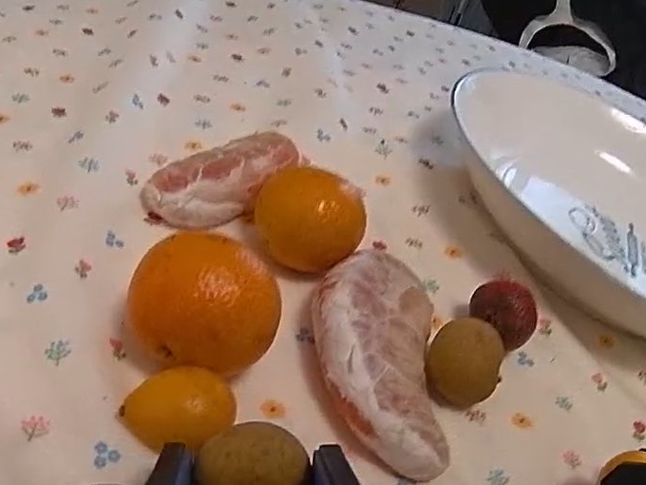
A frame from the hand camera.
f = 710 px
Does the orange at (202,300) have a width smaller than 70 mm? Return JSON. -> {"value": true}
quick one: does the small round brown fruit at (503,304) move right or left to get to the orange at (202,300)? Return JSON. -> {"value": "left"}
Along the horizontal axis of the image, is the white plate at (608,205) left or right of the orange at (202,300)? Return JSON. -> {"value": "right"}
quick depth q: does the orange at (202,300) need to go farther from the cam or closer to the cam to get to the white plate at (608,205)? Return JSON. -> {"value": "farther"}
Starting from the small round brown fruit at (503,304), which way in the image do you go to reach the white plate at (608,205): up or down? Return JSON. -> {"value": "up"}
Is the white plate at (608,205) farther from the camera than the small round brown fruit at (503,304)? Answer farther if so, closer if not. Return JSON. -> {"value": "farther"}
If someone slid the white plate at (608,205) over to the orange at (202,300), would it travel up or down in the frame? Return JSON. -> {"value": "down"}
